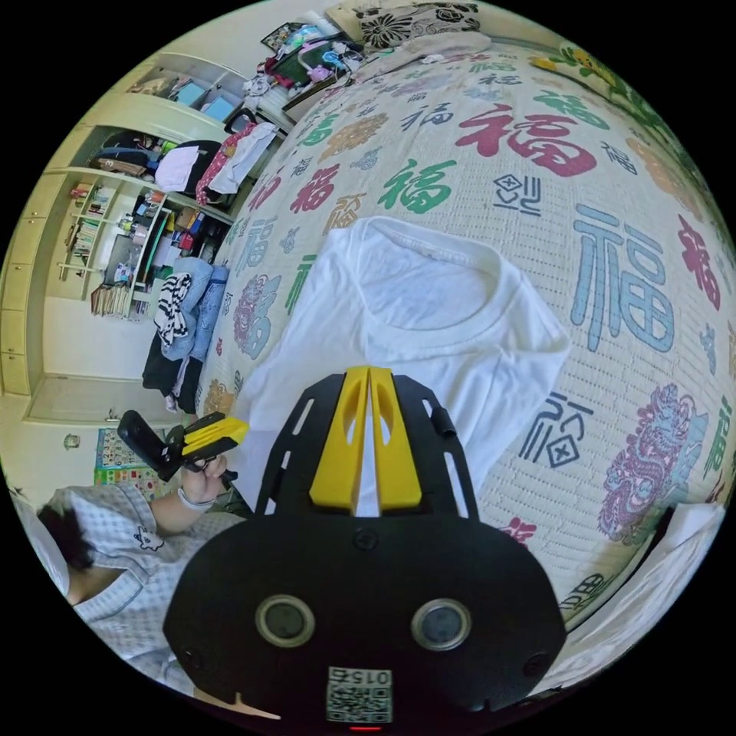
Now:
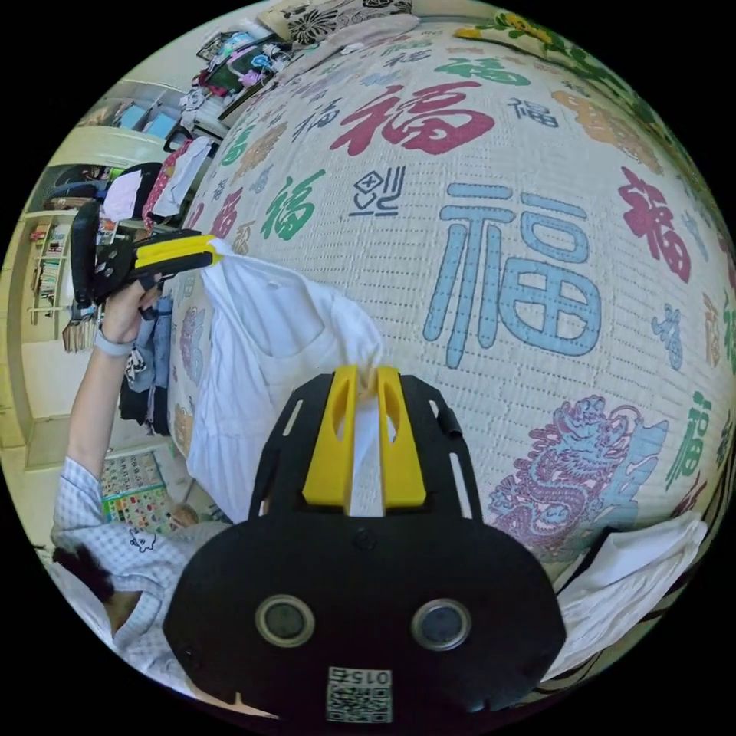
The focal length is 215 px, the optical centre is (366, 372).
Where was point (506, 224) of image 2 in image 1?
[618, 245]
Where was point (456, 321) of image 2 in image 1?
[594, 312]
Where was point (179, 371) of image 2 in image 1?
[226, 344]
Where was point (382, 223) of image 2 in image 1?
[527, 219]
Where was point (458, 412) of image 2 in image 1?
[594, 390]
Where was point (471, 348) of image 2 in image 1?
[605, 336]
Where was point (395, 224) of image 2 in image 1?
[539, 223]
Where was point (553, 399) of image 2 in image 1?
[650, 384]
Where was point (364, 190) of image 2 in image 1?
[505, 188]
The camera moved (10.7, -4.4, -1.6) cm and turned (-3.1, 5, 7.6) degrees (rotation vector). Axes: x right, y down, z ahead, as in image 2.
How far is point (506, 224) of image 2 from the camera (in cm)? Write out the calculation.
Match in image 1: (618, 245)
Lens distortion: too large to triangulate
Depth ≈ 11.7 cm
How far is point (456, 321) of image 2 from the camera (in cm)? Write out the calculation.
Match in image 1: (594, 312)
Lens distortion: too large to triangulate
Depth ≈ 14.1 cm
